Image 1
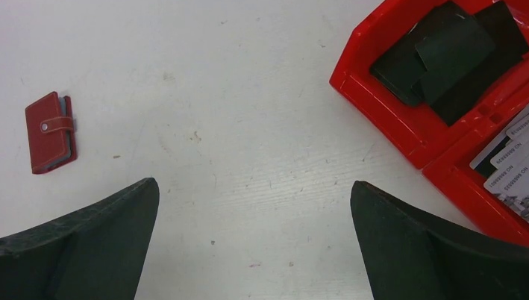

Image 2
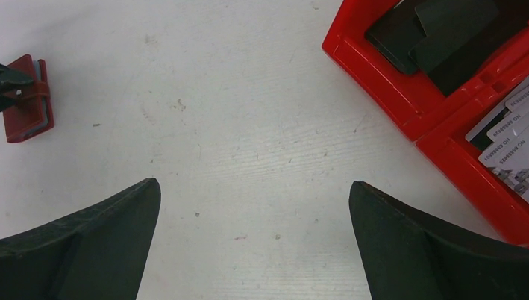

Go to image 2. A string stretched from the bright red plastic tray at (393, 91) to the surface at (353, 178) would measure 3.6 in.
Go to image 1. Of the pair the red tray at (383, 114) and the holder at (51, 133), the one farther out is the holder.
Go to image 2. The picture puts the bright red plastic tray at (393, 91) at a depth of 10.5 in.
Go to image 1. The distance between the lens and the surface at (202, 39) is 16.7 in.
